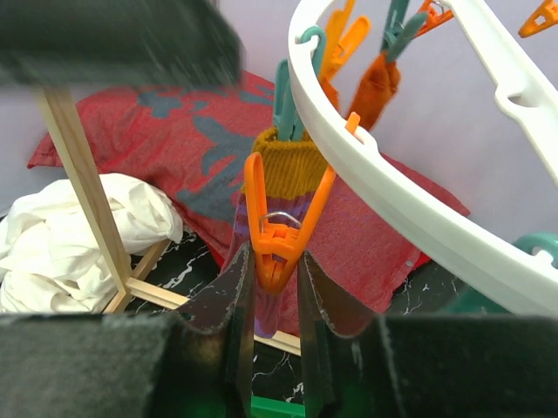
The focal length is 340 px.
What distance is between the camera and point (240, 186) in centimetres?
47.0

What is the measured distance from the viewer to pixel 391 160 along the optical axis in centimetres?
57.3

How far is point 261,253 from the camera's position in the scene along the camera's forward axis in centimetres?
13.2

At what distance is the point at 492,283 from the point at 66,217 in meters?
0.514

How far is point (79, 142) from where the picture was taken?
0.988 ft

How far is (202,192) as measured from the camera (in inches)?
19.11

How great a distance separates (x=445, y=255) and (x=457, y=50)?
49.5cm

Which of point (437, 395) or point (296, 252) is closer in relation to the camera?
point (437, 395)

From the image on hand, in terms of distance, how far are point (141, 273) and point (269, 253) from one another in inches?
16.55

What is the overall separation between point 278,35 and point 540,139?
2.064 ft

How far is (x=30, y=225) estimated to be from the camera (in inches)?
18.47

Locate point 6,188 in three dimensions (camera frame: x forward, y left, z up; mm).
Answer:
(598, 489, 43)

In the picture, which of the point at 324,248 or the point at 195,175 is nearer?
the point at 324,248

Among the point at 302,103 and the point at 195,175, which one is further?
the point at 195,175

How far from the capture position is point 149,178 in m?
0.532

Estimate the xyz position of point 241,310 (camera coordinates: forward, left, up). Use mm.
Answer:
(83, 10, -24)

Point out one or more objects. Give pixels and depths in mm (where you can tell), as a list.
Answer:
- purple striped sock (284, 171): 205 mm
- white hanger (394, 193)
- orange clip (269, 228): 135 mm

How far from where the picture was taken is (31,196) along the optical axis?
481 millimetres
